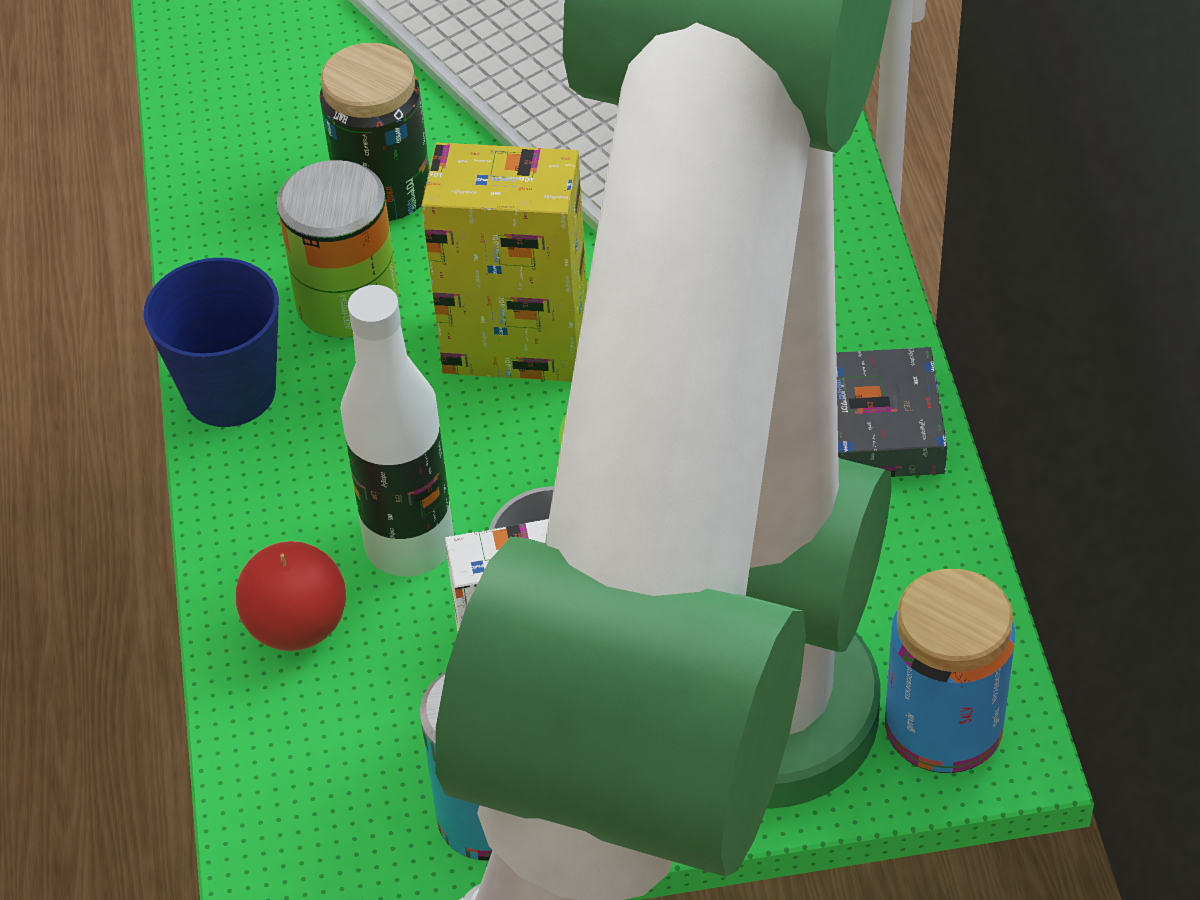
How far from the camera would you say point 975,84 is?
7.914 feet

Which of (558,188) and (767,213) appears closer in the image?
(767,213)

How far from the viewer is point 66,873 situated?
7.825ft

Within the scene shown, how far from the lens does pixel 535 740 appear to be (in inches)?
40.80

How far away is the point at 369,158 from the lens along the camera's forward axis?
1.937 metres

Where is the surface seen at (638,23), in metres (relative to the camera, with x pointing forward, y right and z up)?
(1.143, 0.016, 0.180)

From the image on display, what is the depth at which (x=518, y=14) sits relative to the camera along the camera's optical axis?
6.925 feet

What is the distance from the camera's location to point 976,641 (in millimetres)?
1582

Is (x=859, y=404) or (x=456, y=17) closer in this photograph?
(x=859, y=404)

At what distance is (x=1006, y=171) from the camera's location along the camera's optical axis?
2346 millimetres

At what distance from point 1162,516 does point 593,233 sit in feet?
1.555

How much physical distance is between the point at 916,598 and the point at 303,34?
792 millimetres

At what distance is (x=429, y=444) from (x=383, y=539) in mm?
90

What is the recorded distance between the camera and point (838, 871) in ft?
7.726

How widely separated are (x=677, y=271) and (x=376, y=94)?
2.788 ft

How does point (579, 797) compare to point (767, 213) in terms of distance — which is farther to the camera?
point (767, 213)

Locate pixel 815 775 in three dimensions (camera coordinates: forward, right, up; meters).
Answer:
(1.635, 0.130, -0.196)
